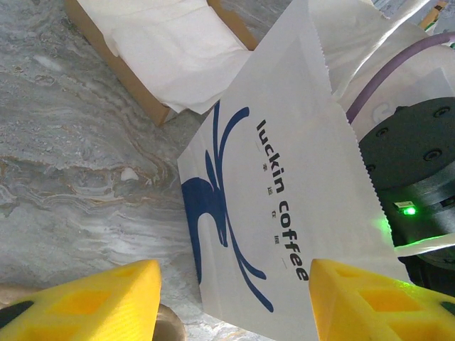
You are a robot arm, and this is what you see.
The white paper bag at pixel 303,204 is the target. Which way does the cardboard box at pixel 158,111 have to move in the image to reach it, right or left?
right
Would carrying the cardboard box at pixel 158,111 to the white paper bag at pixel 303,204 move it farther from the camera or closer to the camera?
closer
